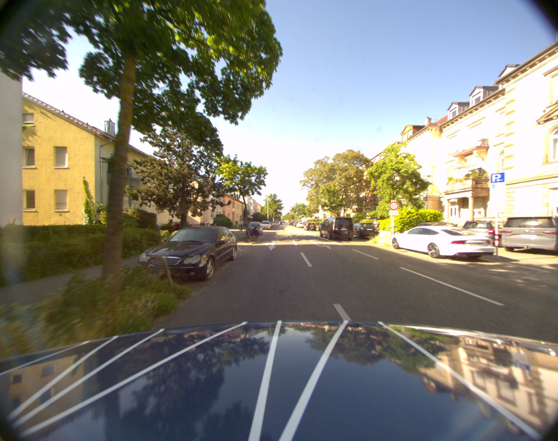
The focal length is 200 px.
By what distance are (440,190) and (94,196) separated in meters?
34.5

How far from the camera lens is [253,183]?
1488cm

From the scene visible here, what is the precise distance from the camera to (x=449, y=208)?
20.8m

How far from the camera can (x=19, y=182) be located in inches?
400

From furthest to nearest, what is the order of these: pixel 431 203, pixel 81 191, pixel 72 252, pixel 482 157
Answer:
pixel 431 203 → pixel 482 157 → pixel 81 191 → pixel 72 252

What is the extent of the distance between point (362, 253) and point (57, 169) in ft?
70.8

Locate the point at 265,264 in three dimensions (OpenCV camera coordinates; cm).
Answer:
(-57, 165, 780)

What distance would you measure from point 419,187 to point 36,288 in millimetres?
17221

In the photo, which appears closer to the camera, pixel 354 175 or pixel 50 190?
pixel 50 190

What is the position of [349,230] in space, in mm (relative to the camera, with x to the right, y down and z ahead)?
(5320, 565, 14922)

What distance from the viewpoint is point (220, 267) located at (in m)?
6.32

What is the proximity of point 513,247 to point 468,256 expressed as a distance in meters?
4.79

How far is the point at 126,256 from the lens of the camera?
25.9ft

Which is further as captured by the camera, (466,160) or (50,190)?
(466,160)

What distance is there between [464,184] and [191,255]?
24.9 meters

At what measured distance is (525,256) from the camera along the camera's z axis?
10.1m

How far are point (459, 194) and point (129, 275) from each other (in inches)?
1037

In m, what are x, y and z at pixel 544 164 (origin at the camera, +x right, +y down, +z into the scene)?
(17.98, -3.93, 13.32)

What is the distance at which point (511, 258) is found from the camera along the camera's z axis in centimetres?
949

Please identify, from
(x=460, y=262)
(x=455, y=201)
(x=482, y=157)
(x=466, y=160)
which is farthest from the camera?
(x=455, y=201)

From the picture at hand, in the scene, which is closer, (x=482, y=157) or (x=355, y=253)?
(x=355, y=253)

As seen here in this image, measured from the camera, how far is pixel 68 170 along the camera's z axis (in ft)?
46.6

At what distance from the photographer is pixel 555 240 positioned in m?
8.67
